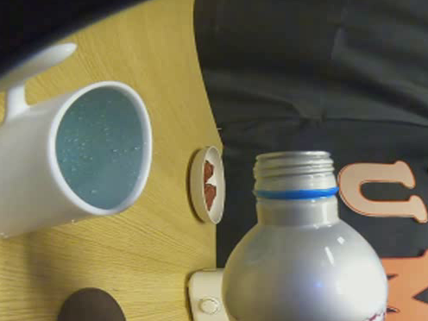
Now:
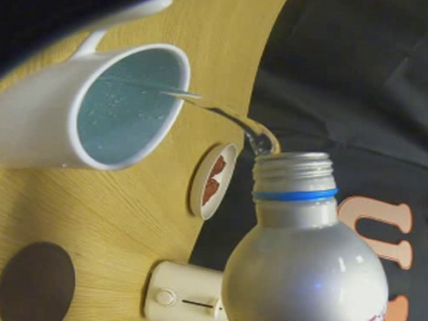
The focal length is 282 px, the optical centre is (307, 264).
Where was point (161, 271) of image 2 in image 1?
[196, 282]
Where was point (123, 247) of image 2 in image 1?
[152, 270]
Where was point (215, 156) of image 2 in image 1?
[200, 162]
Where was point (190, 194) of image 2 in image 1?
[192, 203]
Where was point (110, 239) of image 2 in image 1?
[136, 267]
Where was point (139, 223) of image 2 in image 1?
[156, 246]
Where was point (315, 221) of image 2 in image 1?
moved
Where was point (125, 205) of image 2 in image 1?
[138, 234]
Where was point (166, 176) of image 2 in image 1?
[164, 198]
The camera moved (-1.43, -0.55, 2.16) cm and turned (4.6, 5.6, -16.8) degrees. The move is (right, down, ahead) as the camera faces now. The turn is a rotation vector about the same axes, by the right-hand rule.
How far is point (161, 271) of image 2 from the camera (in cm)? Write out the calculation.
Same point in image 1: (196, 282)
Lens distortion: too large to triangulate
Depth ≈ 43.6 cm
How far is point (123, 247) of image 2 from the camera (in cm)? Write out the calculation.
Same point in image 1: (152, 270)
Lens distortion: too large to triangulate
Depth ≈ 30.5 cm
